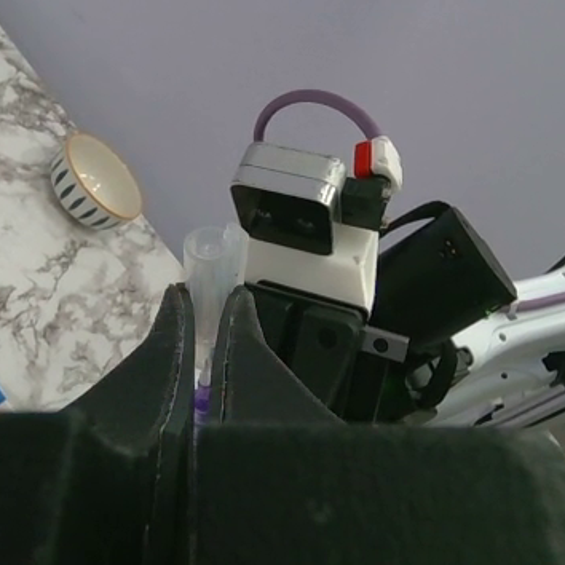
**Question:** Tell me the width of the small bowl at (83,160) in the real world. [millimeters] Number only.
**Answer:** 99

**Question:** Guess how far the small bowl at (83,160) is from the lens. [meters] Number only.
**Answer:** 0.707

